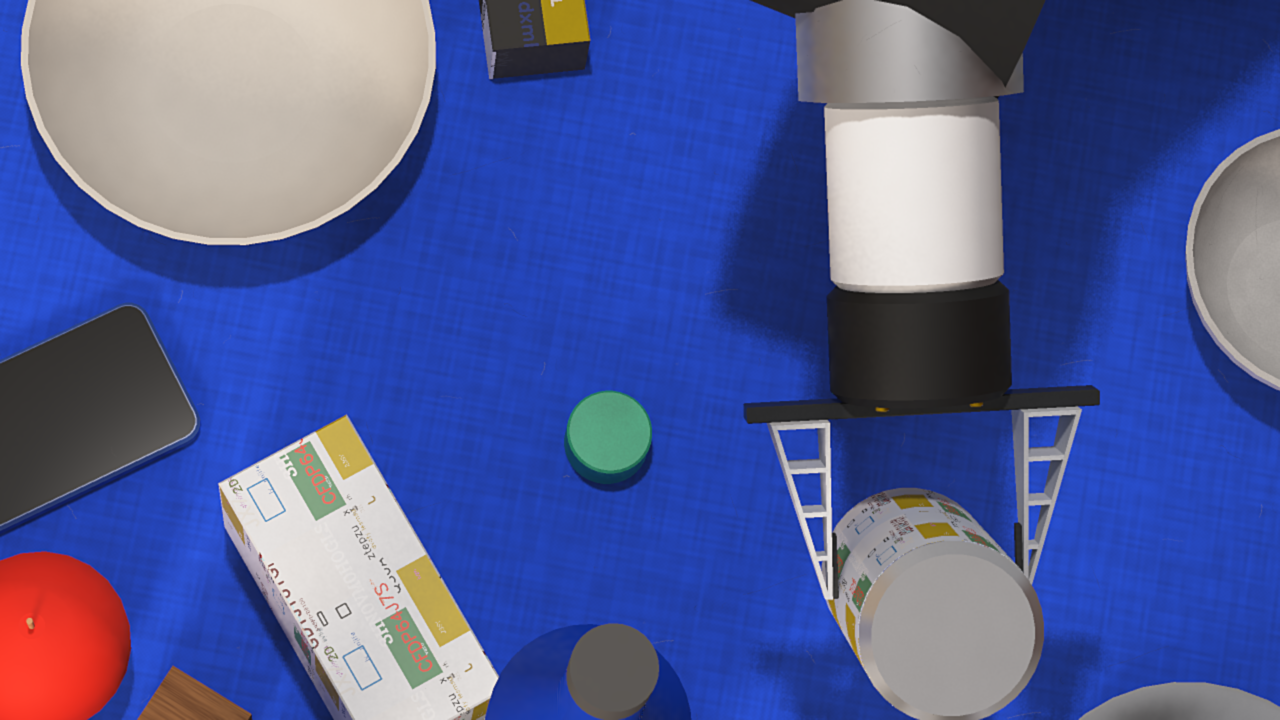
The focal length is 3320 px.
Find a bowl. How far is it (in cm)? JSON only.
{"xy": [228, 106], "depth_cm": 146.6}
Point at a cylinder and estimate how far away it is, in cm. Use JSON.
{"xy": [607, 437], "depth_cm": 142.2}
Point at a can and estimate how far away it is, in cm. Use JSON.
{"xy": [934, 606], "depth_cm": 116.2}
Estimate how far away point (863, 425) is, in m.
1.456
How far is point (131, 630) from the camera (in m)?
1.402
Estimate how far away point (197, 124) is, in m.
1.463
